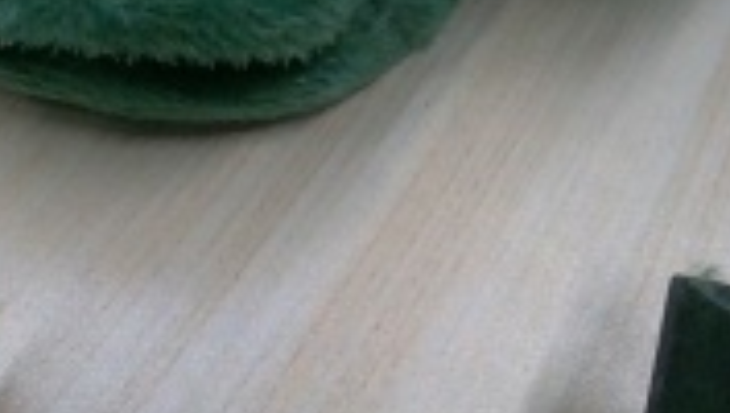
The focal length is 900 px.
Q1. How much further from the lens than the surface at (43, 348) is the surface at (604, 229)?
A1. 2.0 cm.

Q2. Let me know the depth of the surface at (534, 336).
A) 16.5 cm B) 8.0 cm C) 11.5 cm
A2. C) 11.5 cm

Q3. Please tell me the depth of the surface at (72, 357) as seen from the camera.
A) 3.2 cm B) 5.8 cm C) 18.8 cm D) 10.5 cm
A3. D) 10.5 cm

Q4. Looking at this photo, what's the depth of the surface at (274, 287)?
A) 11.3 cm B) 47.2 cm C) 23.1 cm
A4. A) 11.3 cm

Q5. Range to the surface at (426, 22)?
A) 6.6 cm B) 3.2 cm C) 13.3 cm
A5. C) 13.3 cm

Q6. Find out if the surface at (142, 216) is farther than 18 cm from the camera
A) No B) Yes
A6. A) No

